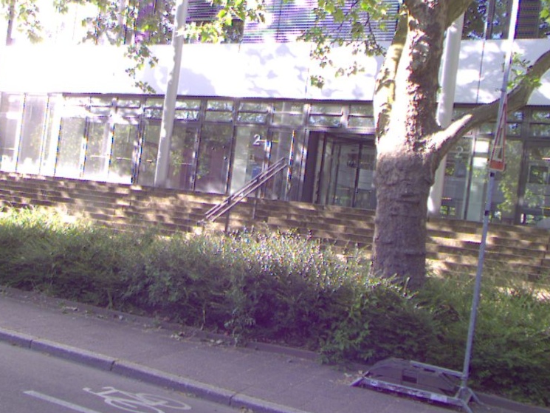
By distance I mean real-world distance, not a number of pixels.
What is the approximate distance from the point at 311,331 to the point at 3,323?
12.1 feet

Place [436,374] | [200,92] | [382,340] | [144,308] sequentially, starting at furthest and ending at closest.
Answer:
[200,92] > [144,308] > [382,340] > [436,374]

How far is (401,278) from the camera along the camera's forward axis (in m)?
8.88

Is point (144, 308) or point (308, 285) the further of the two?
point (144, 308)

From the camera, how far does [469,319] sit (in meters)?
8.81

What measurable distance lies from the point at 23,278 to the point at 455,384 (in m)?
6.29

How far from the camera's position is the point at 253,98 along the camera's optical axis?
77.6 feet

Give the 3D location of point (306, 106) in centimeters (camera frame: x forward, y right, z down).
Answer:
(2308, 92, -298)

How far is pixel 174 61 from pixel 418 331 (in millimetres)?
13859

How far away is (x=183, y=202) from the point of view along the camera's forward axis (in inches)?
743

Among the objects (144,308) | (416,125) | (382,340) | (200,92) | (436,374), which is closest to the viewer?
(436,374)

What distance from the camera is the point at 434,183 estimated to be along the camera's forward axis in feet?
29.8

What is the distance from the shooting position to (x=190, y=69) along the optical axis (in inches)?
967

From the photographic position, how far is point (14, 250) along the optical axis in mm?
11036

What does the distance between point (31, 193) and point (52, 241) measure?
32.7 feet

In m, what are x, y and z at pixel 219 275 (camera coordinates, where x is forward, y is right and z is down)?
(9.43, -0.74, 0.87)

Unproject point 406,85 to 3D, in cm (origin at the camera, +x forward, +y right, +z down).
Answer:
(899, 152, -138)

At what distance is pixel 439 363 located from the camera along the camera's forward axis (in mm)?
8021

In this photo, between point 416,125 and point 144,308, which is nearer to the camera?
point 416,125

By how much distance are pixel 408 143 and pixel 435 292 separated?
172cm

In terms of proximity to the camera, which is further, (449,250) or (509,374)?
(449,250)

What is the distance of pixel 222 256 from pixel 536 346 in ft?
12.9

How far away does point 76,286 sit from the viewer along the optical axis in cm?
1019
